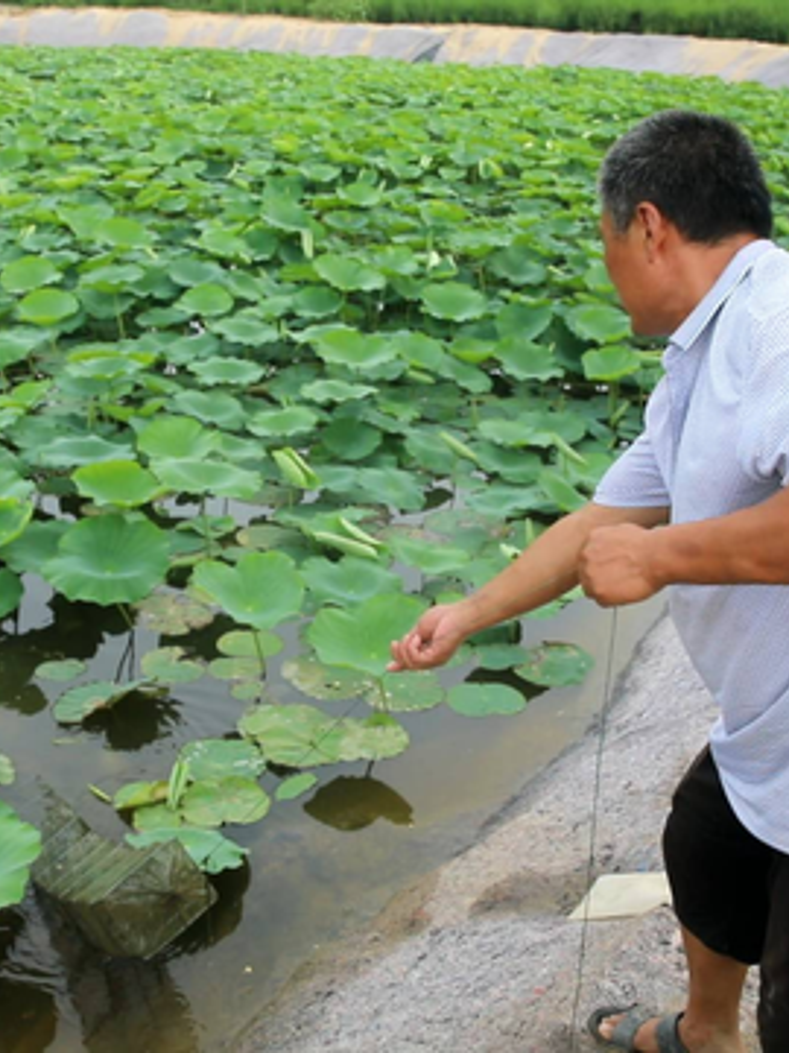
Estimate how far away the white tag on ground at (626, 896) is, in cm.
199.7
